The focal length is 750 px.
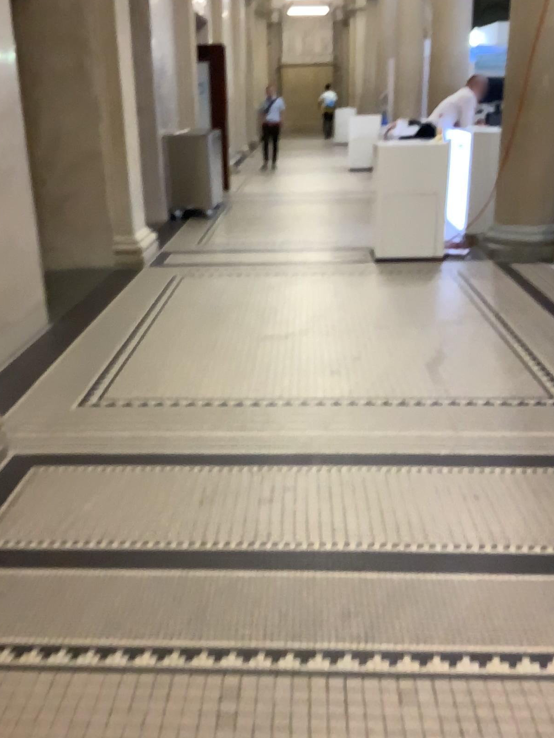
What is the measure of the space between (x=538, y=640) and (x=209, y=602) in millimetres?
920

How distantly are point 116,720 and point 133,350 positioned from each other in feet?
9.25

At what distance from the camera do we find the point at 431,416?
3.50 metres

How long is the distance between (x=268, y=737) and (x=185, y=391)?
2.23 metres

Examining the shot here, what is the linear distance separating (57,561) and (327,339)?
98.9 inches

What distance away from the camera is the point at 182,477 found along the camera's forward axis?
9.79 feet

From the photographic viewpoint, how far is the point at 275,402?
370 cm

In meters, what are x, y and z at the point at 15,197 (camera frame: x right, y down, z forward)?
(-1.60, -1.05, 4.50)

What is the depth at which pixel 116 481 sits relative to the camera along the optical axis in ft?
9.71

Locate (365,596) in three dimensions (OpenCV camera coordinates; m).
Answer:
(0.26, 0.68, 2.25)

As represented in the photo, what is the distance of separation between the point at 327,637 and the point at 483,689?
16.8 inches

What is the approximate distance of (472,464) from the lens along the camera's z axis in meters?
3.06

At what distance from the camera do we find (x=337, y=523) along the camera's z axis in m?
2.65

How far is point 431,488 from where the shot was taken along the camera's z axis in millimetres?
2875

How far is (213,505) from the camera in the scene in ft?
9.11

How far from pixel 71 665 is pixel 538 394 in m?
2.59

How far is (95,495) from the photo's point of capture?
9.36ft

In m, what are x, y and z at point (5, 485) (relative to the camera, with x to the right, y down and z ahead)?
(-1.07, 0.46, 2.92)
